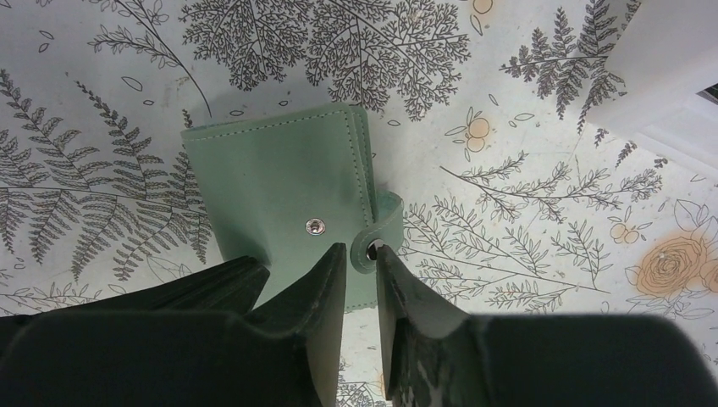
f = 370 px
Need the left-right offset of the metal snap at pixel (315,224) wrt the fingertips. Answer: left: 2.0 centimeters
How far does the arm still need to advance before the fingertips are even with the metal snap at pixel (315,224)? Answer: 1.8 centimeters
